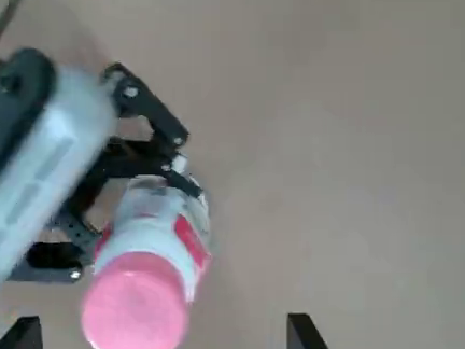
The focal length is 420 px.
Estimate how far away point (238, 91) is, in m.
0.34
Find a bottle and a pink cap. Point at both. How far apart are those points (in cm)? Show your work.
Bottle: at (152, 255), depth ≈ 16.5 cm
Pink cap: at (136, 306), depth ≈ 15.1 cm
Difference in the image plane ≈ 1.6 cm
Depth difference = 16.5 - 15.1 = 1.4 cm
Total distance = √(difference in the image plane² + depth difference²) = √(1.6² + 1.4²) = 2.1 cm
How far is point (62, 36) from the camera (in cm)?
33.7
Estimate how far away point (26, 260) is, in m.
0.23
